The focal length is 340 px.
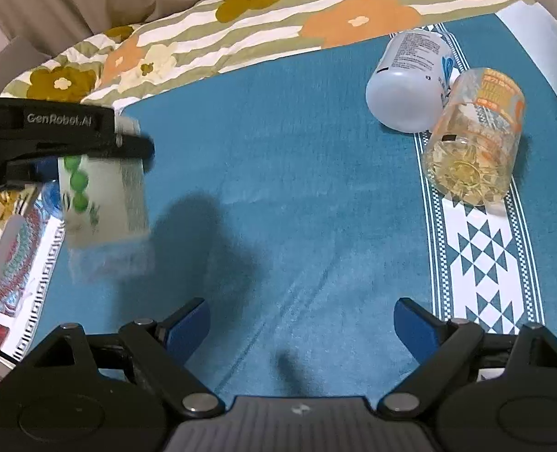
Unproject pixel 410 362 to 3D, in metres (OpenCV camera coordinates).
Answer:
(0.074, 0.079, 0.174)

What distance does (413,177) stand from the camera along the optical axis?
23.3 centimetres

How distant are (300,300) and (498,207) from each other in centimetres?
14.9

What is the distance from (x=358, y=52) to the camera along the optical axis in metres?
0.338

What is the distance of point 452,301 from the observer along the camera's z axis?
0.181 meters

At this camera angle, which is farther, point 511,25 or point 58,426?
point 511,25

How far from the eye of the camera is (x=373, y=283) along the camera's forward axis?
0.207 m

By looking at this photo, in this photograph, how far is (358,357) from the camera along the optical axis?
0.187 metres

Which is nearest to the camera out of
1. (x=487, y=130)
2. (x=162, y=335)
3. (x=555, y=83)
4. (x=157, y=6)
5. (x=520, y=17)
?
(x=162, y=335)

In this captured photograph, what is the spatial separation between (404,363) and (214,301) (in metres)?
0.138

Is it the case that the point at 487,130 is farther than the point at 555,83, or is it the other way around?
the point at 555,83

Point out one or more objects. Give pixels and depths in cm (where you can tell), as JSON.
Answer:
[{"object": "white bottle", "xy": [412, 81], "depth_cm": 20.9}, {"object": "cup", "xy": [105, 211], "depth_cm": 19.3}, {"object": "teal cloth", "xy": [295, 179], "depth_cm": 27.2}, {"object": "clear glass jar", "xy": [476, 138]}]

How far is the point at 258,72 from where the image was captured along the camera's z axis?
14.94 inches

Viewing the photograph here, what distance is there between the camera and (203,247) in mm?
271

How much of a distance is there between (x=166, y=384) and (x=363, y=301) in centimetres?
16.0

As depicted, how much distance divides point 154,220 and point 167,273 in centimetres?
6.4

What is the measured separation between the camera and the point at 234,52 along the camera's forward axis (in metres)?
0.809

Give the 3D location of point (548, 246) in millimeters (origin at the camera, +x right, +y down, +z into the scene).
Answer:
(172, 14, 169)
